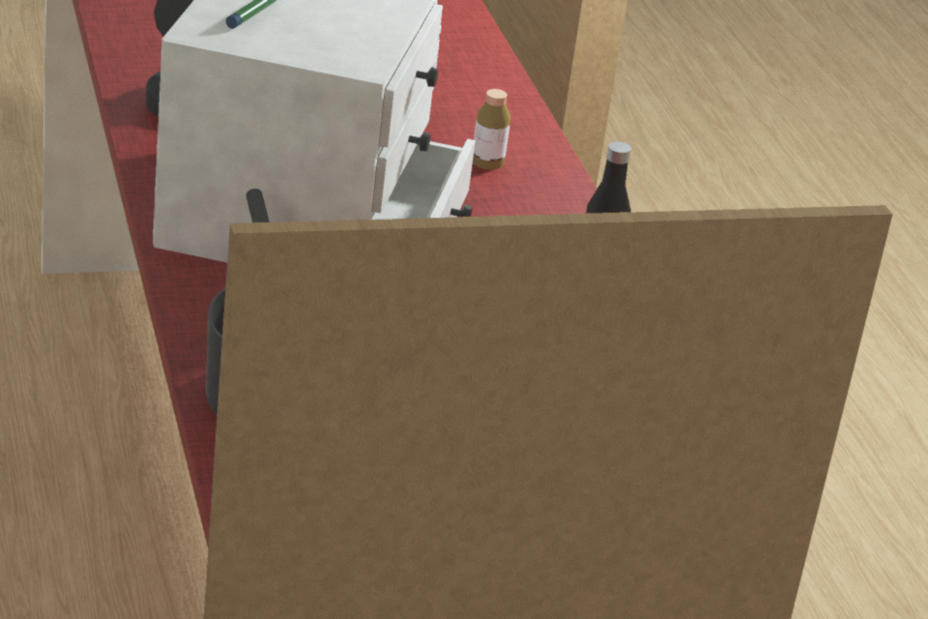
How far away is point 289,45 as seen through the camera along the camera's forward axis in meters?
2.80

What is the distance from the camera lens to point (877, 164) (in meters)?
5.12

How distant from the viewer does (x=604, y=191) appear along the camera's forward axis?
2853 millimetres

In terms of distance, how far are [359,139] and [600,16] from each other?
147.6cm

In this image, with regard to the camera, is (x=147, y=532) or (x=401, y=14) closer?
(x=401, y=14)

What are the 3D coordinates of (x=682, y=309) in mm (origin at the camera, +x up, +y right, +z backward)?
(1, 237, -2335)

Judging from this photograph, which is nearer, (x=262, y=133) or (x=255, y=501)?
(x=255, y=501)

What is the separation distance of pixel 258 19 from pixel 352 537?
31.64 inches

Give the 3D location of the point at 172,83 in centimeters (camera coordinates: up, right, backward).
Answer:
(29.3, -37.8, -279.9)

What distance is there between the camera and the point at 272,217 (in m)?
2.87

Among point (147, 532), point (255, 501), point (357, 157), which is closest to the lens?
point (255, 501)

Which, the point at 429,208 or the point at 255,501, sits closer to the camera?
the point at 255,501

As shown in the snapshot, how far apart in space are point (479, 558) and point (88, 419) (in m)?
1.59

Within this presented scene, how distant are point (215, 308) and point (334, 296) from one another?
0.45 m

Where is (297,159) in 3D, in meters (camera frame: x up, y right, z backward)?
(0.196, -0.218, -2.816)

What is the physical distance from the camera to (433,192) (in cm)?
312.0

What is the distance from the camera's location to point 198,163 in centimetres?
285.1

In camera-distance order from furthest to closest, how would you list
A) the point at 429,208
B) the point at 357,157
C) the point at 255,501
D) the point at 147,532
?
the point at 147,532, the point at 429,208, the point at 357,157, the point at 255,501

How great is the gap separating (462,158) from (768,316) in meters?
0.79

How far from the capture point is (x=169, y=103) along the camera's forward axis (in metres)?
2.81

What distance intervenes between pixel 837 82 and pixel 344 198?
2918 mm

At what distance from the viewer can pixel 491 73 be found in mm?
3516

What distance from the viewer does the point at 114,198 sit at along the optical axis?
13.900 feet
